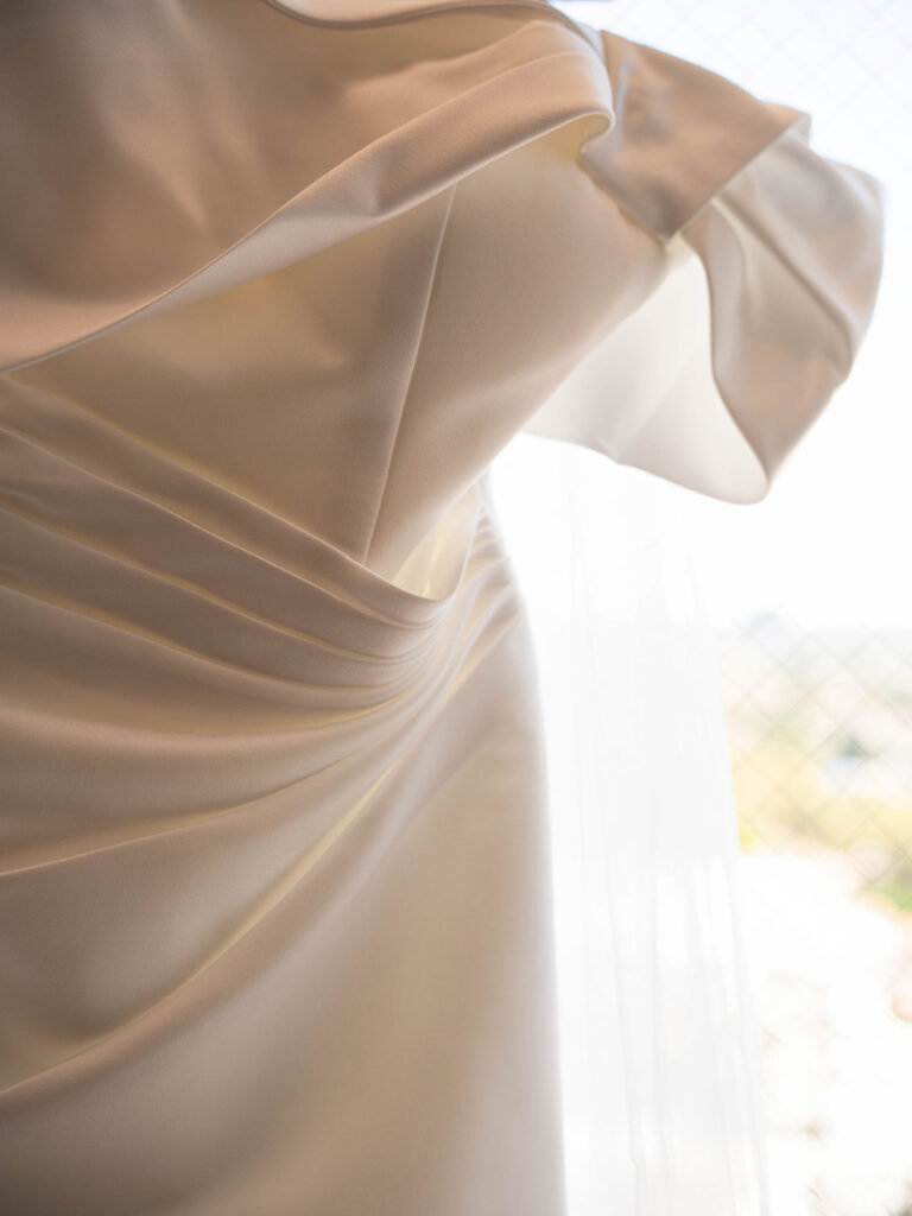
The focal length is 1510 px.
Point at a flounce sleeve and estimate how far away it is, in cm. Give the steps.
Position in the image: (720, 280)
Edge pixels: (713, 495), (730, 83)
Size in pixels = √((730 - 713)² + (495 - 83)²) = 412 px
Actual size ≈ 18.0 cm
Distance = focal length × actual size / size in pixels = 1510 × 18.0 / 412 = 66.0 cm
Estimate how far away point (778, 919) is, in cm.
82.6
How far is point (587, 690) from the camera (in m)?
0.773
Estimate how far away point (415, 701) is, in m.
0.624
